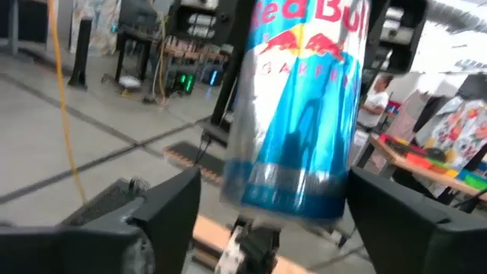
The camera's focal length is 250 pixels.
required gripper move to reach the can: Right by 0.01 m, up by 0.03 m, back by 0.01 m.
